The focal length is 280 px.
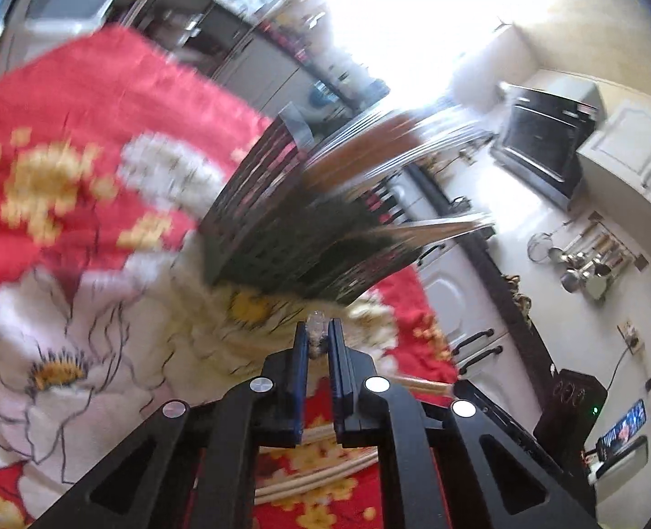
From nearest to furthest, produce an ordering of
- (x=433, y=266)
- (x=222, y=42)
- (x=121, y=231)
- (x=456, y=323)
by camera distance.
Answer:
(x=121, y=231), (x=456, y=323), (x=433, y=266), (x=222, y=42)

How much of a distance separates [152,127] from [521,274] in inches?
59.15

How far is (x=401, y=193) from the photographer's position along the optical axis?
137.4 cm

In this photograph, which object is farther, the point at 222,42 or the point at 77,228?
the point at 222,42

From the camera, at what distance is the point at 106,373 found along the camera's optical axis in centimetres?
10.0

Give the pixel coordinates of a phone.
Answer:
(623, 430)

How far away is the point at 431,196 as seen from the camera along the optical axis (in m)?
1.137

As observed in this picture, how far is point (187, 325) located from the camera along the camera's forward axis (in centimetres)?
15.6

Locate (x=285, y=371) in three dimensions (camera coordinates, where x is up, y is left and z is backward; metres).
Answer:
(-0.035, 0.013, -0.087)

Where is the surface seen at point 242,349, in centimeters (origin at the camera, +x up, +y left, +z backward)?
(-5.8, 5.6, -17.8)

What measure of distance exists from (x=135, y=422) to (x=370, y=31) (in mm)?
2734

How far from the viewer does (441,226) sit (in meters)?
0.192

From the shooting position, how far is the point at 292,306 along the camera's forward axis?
0.230 m

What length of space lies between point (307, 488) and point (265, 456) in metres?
0.037

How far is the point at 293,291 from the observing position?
0.792ft

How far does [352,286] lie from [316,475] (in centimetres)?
18.3

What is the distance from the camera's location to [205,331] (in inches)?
6.45

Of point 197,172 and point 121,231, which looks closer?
point 121,231
